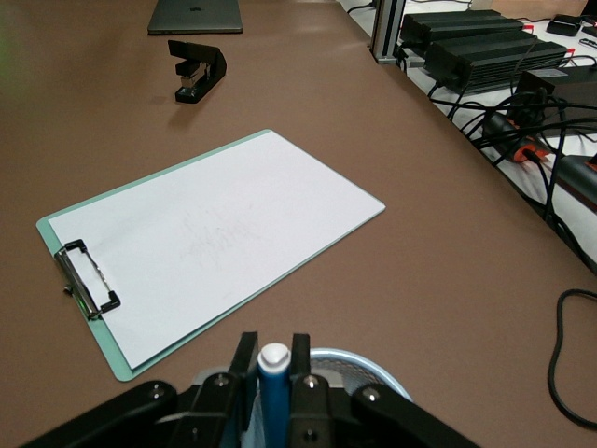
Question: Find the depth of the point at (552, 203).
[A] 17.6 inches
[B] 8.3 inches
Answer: [A]

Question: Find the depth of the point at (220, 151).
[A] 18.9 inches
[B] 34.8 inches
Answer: [A]

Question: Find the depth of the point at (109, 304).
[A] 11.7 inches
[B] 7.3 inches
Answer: [A]

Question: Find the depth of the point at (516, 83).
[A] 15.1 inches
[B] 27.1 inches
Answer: [B]

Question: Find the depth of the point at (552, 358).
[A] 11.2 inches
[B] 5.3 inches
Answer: [A]

